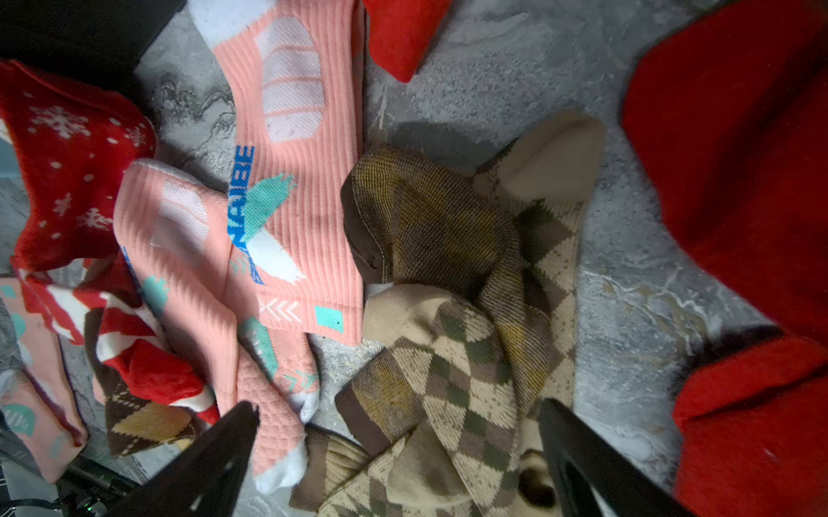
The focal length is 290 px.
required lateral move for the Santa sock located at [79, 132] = left
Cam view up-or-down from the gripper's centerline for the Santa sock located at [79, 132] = up
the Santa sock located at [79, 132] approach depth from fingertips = 13.4 centimeters
